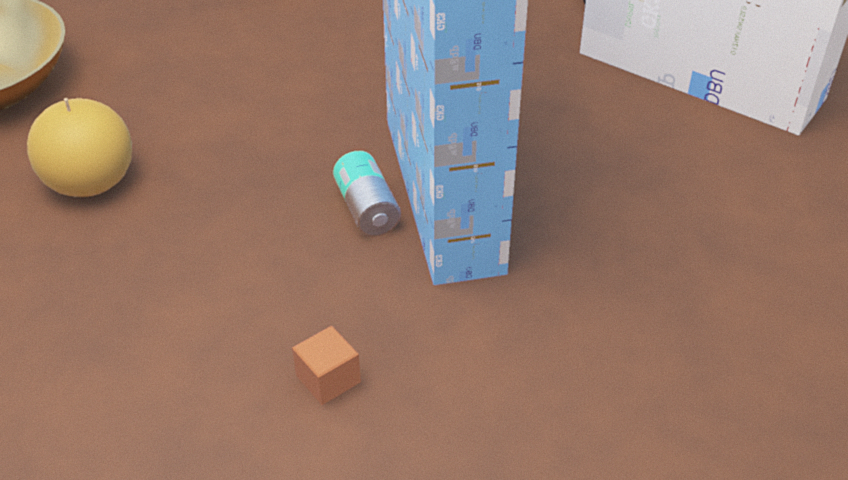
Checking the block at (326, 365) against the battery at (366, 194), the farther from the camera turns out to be the battery.
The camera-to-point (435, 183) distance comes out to 64 cm.
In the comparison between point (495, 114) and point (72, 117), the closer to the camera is point (495, 114).
